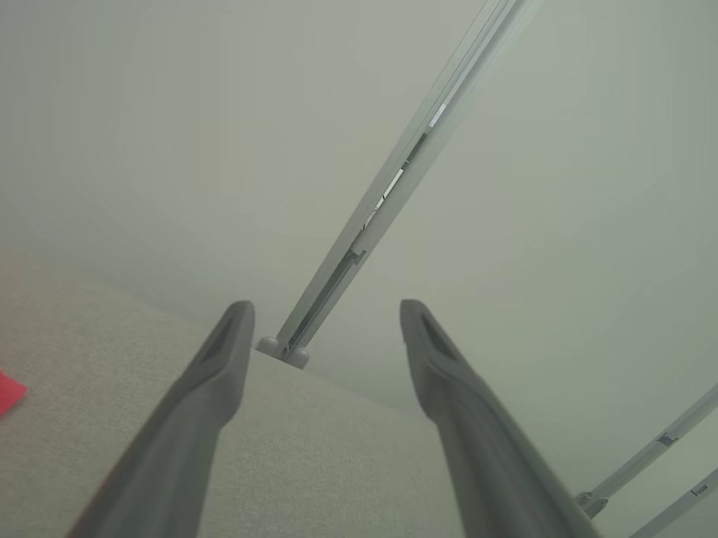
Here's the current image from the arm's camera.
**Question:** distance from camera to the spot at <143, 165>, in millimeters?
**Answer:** ~597 millimeters

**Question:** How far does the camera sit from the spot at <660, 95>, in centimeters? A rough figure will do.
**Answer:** ~67 centimeters

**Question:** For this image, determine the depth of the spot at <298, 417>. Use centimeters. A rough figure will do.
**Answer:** ~41 centimeters

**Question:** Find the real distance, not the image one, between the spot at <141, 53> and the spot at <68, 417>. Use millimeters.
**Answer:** ~537 millimeters

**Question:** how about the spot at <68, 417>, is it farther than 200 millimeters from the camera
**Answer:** Yes

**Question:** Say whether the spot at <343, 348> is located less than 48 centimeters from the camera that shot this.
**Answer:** No

